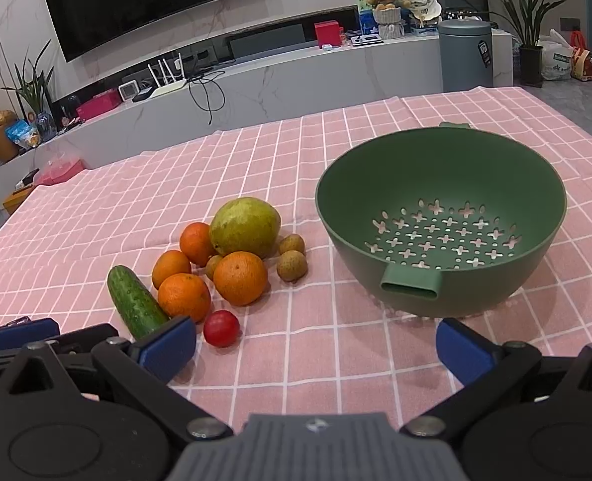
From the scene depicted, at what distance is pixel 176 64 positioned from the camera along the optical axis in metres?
1.80

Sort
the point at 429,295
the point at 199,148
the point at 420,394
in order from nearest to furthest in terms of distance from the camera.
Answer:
the point at 429,295, the point at 420,394, the point at 199,148

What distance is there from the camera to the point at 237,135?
2.195 feet

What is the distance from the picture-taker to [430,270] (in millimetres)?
195

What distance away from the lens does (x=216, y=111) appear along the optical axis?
5.786ft

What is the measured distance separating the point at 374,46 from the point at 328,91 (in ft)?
1.04

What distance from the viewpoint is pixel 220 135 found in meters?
0.68

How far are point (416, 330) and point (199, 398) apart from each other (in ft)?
0.57

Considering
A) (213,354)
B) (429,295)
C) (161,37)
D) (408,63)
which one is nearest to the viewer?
(429,295)

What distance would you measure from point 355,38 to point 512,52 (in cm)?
86.0

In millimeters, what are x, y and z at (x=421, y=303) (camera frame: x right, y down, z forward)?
(83, 42, 235)

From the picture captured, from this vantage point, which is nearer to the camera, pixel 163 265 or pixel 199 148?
pixel 163 265

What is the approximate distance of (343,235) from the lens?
0.32 meters

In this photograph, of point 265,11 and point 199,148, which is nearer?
point 199,148

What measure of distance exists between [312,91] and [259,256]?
153.5cm

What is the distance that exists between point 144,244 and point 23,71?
89.23 inches

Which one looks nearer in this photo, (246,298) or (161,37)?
(246,298)

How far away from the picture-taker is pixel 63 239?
525 millimetres

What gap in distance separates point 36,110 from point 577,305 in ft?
8.36

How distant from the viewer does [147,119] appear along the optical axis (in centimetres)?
177.7

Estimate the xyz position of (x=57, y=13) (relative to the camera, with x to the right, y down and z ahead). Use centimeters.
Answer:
(-138.0, -126.8, 149.4)

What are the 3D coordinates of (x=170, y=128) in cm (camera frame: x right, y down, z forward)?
(-65.9, -58.1, 181.5)

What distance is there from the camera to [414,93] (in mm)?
1681
